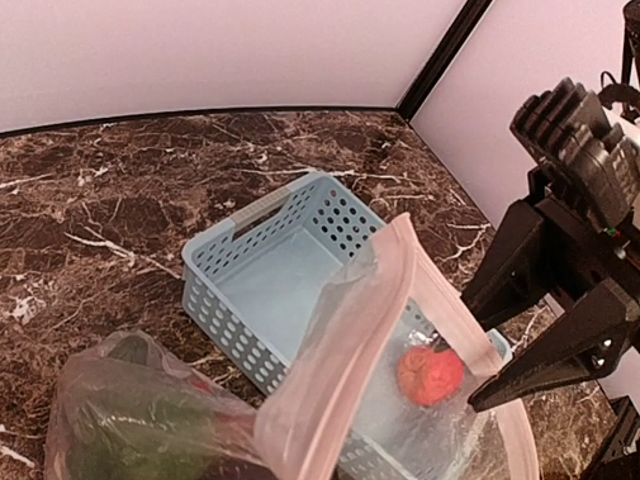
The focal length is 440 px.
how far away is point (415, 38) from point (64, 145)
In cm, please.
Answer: roughly 61.6 centimeters
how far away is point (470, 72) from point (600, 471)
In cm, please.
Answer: roughly 72.7 centimeters
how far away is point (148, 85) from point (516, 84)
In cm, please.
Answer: roughly 62.5 centimeters
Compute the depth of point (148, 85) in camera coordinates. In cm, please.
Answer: roughly 53.3 centimeters
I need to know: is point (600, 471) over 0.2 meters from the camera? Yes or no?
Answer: yes
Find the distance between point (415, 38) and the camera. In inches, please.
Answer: roughly 29.0 inches
